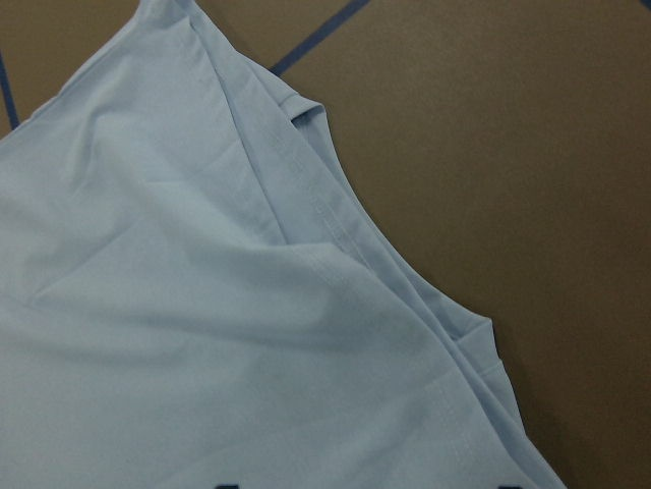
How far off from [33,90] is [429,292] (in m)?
0.40

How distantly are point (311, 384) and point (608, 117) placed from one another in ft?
0.65

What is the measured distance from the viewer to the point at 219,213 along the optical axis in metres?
0.30

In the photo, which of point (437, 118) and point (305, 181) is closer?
point (437, 118)

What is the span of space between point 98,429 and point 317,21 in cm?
29.7

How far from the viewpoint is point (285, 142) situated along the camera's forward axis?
11.46 inches

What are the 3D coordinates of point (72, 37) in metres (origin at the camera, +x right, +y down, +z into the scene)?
(-0.225, -0.182, 0.415)

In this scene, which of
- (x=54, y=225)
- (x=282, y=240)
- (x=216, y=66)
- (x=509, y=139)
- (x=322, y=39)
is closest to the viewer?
(x=509, y=139)

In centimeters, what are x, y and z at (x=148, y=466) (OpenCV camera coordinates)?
(-10.5, 13.1, 27.7)

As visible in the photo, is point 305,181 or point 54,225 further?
point 54,225

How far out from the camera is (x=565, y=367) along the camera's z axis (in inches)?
8.11

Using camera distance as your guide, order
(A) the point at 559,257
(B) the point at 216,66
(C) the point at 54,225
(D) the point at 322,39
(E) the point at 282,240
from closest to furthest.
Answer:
(A) the point at 559,257 → (E) the point at 282,240 → (D) the point at 322,39 → (B) the point at 216,66 → (C) the point at 54,225

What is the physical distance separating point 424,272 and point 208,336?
5.27 inches

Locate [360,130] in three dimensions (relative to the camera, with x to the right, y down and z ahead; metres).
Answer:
(0.020, -0.066, 0.275)

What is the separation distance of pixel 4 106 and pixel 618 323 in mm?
507

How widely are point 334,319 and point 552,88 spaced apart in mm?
163

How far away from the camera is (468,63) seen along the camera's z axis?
0.26 metres

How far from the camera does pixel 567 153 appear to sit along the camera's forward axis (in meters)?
0.23

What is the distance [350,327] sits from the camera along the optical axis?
24.7 cm

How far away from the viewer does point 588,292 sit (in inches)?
8.24

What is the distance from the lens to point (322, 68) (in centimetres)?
29.7

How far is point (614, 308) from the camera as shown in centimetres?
20.4

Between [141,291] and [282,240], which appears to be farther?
[141,291]
